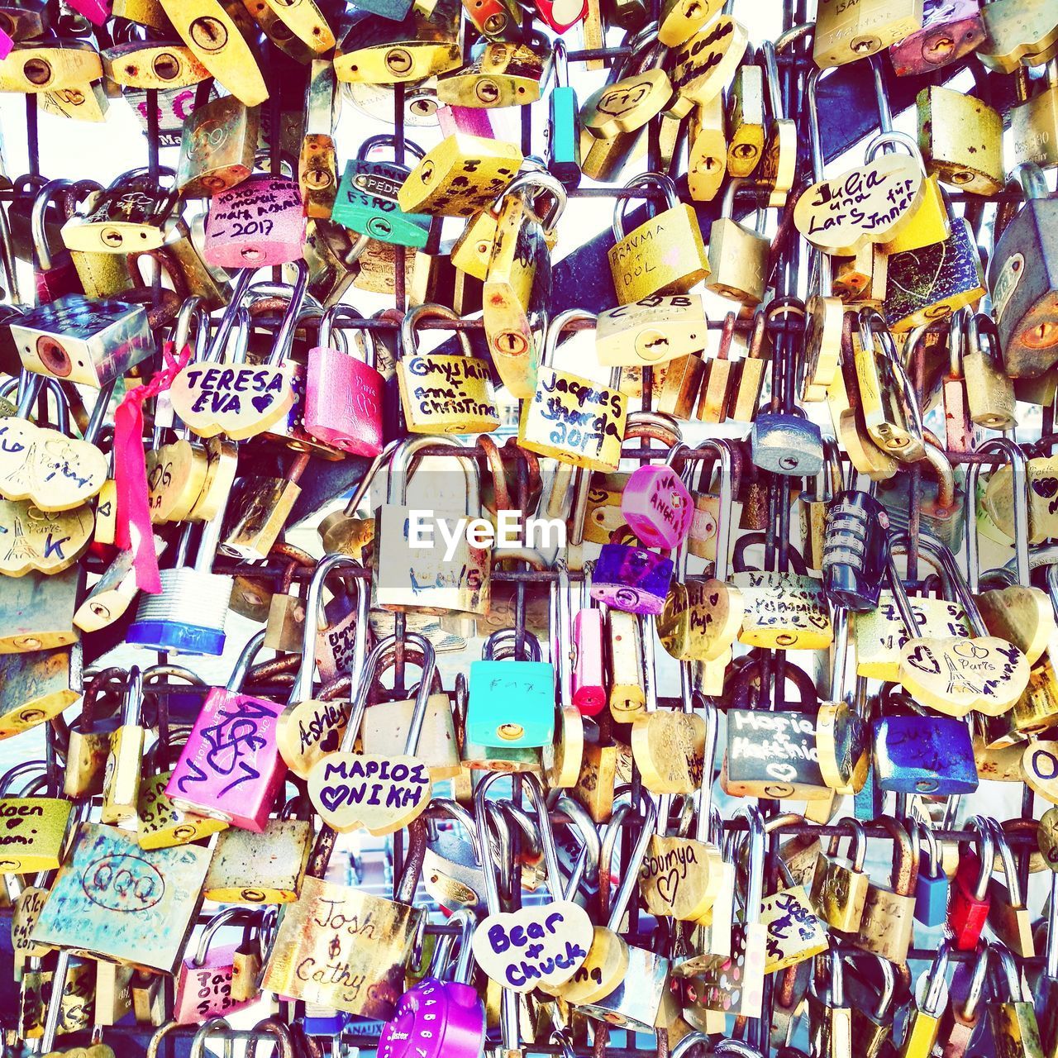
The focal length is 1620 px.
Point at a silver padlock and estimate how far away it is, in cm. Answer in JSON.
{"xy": [83, 339], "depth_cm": 68.0}
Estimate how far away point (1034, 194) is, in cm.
70.7
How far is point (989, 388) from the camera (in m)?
0.717
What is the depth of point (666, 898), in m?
0.684
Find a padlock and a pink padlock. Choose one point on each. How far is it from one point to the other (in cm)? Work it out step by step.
Padlock: at (520, 278), depth: about 65.6 cm
Pink padlock: at (231, 755), depth: about 67.4 cm
Offset across the image: about 22.9 cm
Depth offset = 67.4 - 65.6 = 1.8 cm
Distance = sqrt(offset across the image^2 + depth offset^2) = sqrt(22.9^2 + 1.8^2) = 23.0 cm
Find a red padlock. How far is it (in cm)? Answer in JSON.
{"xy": [344, 392], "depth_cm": 69.1}
